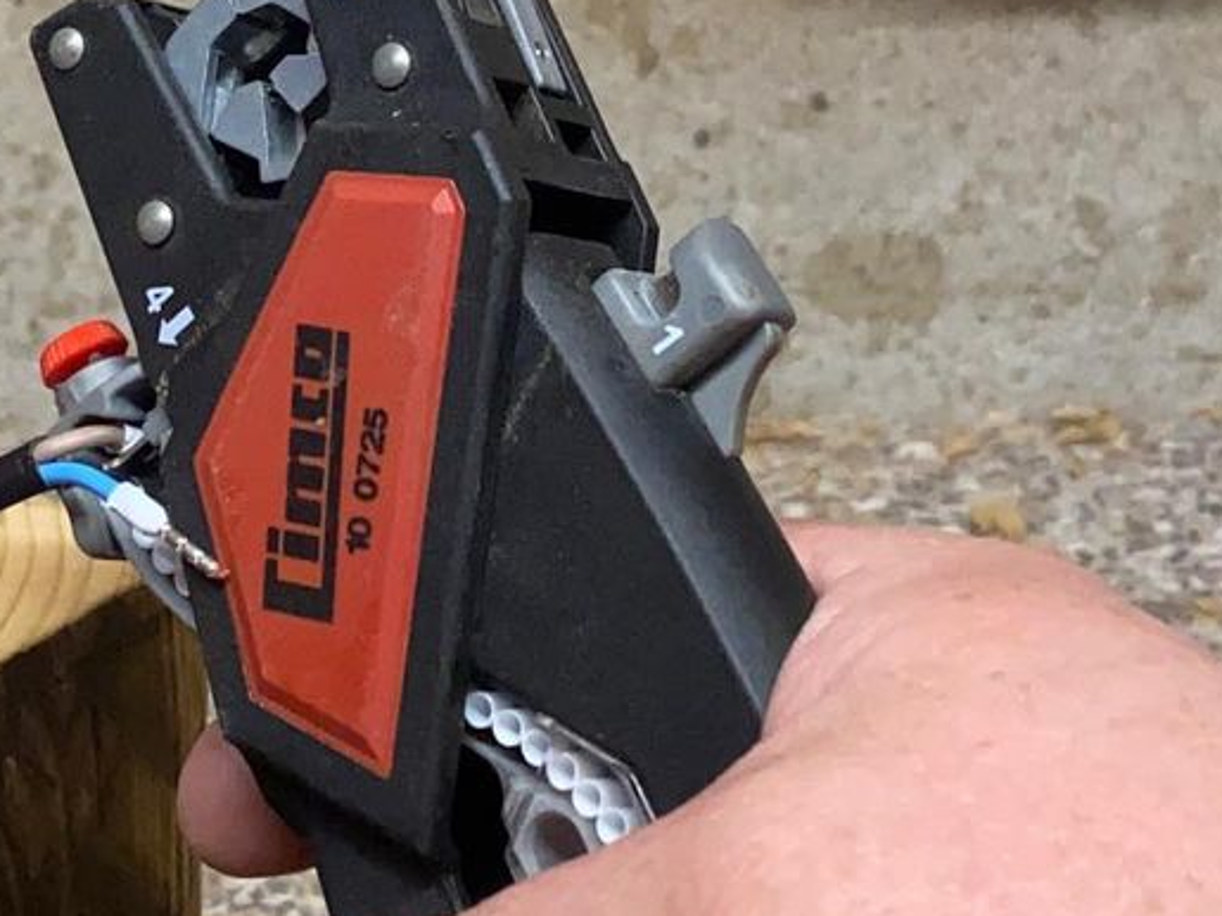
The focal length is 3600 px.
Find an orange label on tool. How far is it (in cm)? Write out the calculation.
Pixel: (338, 454)
Endpoints: (304, 729), (368, 174)
Size in pixels = sqrt((368 - 304)**2 + (729 - 174)**2) = 559 px
True size ~ 5.6 cm
Depth = focal length * true size / size in pixels = 3600 * 5.6 / 559 = 36.1 cm
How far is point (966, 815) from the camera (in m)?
0.322
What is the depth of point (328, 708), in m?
0.362
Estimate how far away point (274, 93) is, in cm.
38.1
